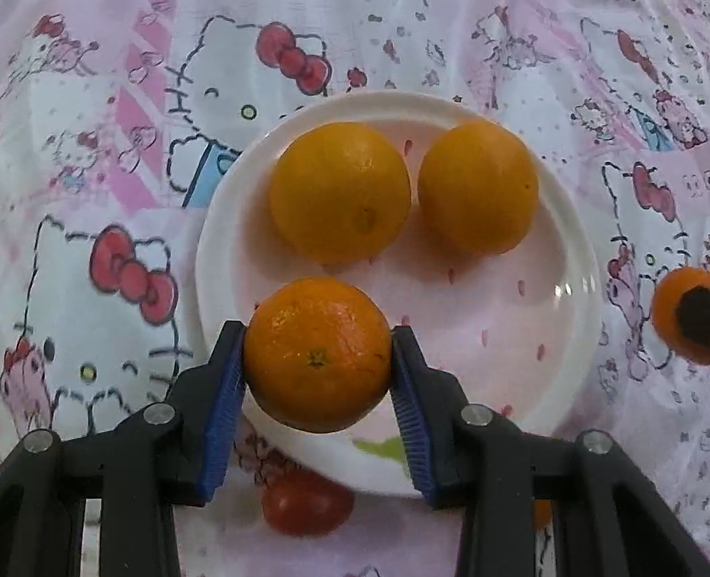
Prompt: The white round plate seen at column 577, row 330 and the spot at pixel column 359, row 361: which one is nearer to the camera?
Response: The spot at pixel column 359, row 361.

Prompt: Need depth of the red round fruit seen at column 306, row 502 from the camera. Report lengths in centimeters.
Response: Approximately 15.1 cm.

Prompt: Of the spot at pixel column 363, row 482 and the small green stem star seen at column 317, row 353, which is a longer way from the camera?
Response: The spot at pixel column 363, row 482 is the farther one.

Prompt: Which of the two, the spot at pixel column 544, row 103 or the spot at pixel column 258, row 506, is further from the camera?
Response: The spot at pixel column 544, row 103 is the more distant one.

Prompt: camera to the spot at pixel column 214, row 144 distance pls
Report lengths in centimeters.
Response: It's 19.4 cm away.

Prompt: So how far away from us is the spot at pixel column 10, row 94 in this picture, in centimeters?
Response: Looks like 15.9 cm.

